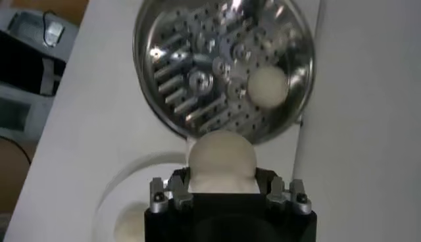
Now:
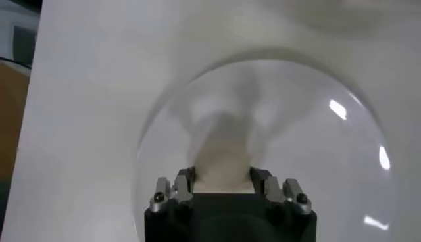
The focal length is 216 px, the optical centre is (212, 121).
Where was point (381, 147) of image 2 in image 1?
hidden
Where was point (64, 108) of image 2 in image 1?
[49, 187]
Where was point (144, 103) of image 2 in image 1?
[101, 183]
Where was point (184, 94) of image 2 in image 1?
[125, 179]
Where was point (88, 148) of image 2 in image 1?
[62, 211]
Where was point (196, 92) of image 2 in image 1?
[132, 178]
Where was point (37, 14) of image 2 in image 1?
[10, 86]
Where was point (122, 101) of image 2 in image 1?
[87, 182]
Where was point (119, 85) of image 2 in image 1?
[86, 173]
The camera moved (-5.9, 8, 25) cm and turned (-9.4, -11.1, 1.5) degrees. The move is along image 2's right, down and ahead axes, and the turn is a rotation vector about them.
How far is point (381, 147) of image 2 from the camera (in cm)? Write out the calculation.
In image 1: hidden, so can't triangulate
Depth ≈ 26.7 cm
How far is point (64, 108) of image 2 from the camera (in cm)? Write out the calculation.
In image 1: (49, 187)
Lens distortion: small
With the camera's turn undone = (49, 187) rotated by (9.4, 11.1, -1.5) degrees = (112, 148)
Disparity in x = 112 - 64 = 48 px
Pixels from centre = 112 - 212 = -100 px
Depth = (focal length * move right - pixels from centre * move ahead) / disparity = (216 * (-5.9) - (-100) * 25) / 48 = (-1274.4 - (-2500)) / 48 = 1225.6 / 48 = 25.5 cm
